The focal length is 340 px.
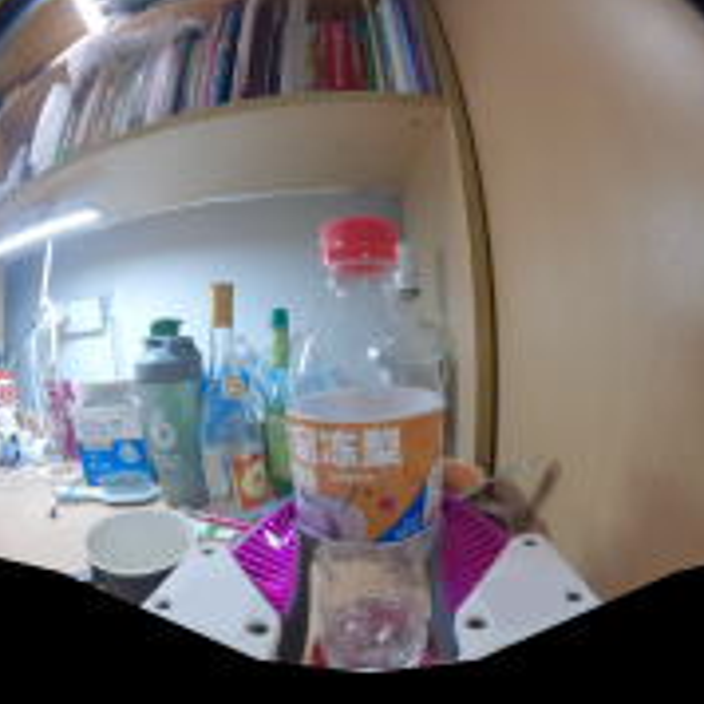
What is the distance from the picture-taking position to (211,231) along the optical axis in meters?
0.645

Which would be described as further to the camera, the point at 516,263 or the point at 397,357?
the point at 516,263

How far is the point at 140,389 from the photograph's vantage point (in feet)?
1.228

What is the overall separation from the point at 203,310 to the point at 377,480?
657 mm

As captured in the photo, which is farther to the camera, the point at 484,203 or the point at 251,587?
the point at 484,203

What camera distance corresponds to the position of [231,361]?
38.8cm

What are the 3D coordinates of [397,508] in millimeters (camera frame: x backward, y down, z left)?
(-96, 47, -13)

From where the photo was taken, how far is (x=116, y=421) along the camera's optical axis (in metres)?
0.428

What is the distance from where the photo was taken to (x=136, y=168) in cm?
35.6

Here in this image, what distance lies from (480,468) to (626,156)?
11.90 inches

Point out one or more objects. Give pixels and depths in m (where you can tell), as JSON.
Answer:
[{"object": "clear plastic bottle", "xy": [369, 353]}, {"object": "dark jar", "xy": [176, 417], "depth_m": 0.378}, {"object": "red cap", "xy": [361, 243]}, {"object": "plain beige wall", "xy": [618, 274], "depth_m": 0.140}, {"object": "white cup", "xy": [132, 543], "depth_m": 0.164}, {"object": "wooden desk", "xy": [5, 512]}]

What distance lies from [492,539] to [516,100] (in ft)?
1.006

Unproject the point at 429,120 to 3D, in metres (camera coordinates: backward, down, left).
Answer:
(-0.337, -0.277, -0.088)

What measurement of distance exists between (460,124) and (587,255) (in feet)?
0.779

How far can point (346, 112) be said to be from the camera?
1.058 ft

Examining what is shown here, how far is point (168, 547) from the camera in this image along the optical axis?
0.172m

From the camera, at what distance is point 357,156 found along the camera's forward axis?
43.7cm

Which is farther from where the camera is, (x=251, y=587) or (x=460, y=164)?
(x=460, y=164)
